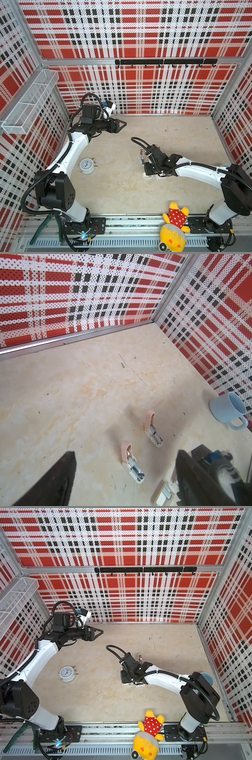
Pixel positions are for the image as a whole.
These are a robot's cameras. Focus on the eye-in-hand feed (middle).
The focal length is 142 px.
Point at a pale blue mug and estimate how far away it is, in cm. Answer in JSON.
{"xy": [226, 409], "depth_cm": 55.0}
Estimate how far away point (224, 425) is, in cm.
59.3
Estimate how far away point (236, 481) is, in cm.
22.9
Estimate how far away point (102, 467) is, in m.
0.34
